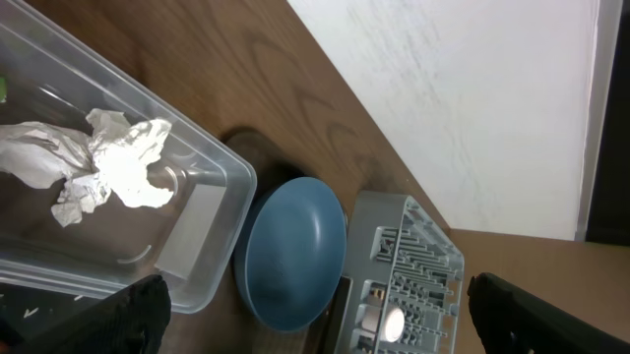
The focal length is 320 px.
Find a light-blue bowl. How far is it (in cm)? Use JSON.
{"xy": [289, 254], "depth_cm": 47.3}
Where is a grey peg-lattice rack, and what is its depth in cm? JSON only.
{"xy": [404, 268], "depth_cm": 76.0}
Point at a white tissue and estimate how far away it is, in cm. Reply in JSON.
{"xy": [49, 152], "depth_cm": 22.2}
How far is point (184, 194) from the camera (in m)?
0.34
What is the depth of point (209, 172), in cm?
31.2
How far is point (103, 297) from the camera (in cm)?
20.8
